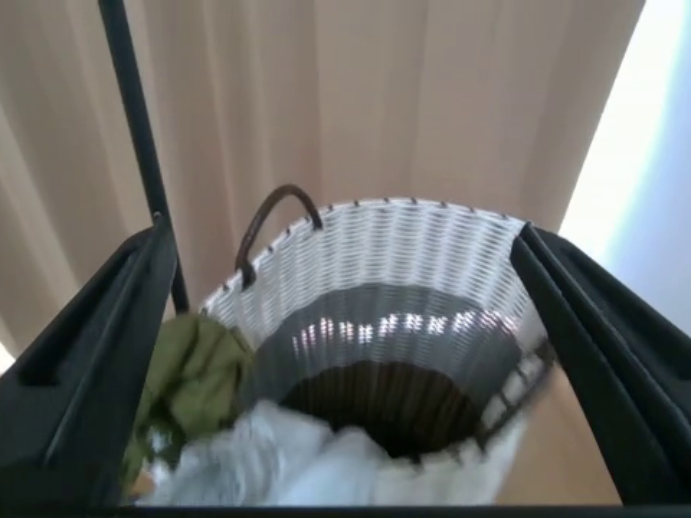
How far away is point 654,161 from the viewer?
74.2 centimetres

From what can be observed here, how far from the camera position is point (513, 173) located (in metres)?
0.892

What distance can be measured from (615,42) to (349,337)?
60.1cm

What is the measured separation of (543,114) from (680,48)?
20.0cm

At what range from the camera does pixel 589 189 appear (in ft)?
2.795

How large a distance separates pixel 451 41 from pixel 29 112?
0.673 m

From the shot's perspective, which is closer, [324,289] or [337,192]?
[324,289]

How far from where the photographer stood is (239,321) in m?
0.499

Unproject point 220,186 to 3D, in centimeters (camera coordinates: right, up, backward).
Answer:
(-22.7, 13.3, -84.7)

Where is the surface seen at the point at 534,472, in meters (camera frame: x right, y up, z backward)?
(0.315, -0.356, -0.795)

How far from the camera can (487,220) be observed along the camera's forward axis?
632 millimetres

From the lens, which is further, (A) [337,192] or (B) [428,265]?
(A) [337,192]

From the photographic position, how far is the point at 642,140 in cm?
75.0

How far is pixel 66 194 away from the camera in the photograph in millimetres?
765

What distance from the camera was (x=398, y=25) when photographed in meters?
0.761

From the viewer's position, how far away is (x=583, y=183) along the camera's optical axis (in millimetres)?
866

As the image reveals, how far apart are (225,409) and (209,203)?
0.556 m

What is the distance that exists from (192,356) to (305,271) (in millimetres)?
241

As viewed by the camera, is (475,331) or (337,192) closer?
(475,331)

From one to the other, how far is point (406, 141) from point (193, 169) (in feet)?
1.312

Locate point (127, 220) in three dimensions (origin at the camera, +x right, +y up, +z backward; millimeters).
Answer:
(-394, 69, -824)
